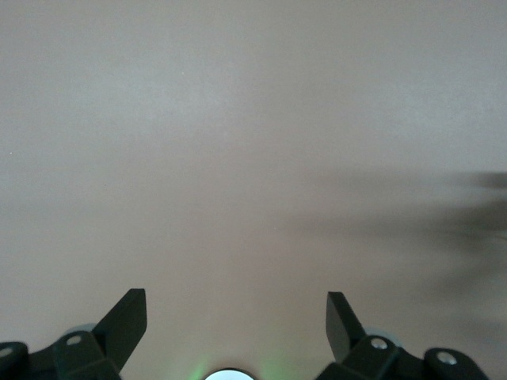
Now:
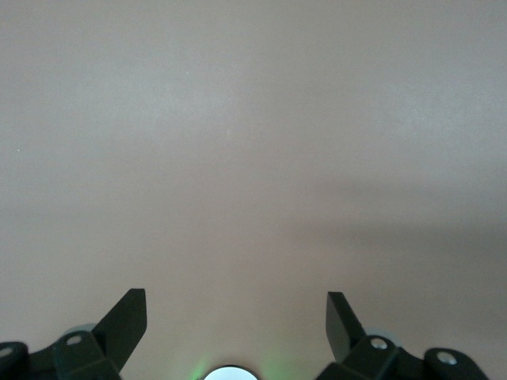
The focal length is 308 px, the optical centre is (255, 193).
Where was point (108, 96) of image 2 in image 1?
[102, 98]
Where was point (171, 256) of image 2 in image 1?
[168, 259]
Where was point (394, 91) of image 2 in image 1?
[394, 91]
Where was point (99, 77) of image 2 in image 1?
[92, 78]
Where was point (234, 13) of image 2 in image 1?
[230, 11]
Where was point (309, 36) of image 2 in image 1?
[307, 35]
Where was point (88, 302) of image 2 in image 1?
[85, 305]
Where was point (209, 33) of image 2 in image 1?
[205, 32]
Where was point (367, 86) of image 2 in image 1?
[366, 86]
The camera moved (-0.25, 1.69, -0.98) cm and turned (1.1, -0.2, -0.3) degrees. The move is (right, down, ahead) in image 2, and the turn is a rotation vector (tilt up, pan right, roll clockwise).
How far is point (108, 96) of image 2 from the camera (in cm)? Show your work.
In image 1: (102, 98)
Lens distortion: small
Without the rotation = (102, 98) rotated by (-1.1, 0.2, 0.3) degrees = (105, 104)
Shift in y = 104 - 96 = 8 px, too small to triangulate
Depth ≈ 59.9 cm
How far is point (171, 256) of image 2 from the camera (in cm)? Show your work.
In image 1: (168, 259)
Lens distortion: small
Without the rotation = (168, 259) rotated by (-1.1, 0.2, 0.3) degrees = (168, 265)
Shift in y = 265 - 256 = 9 px, too small to triangulate
Depth ≈ 65.5 cm
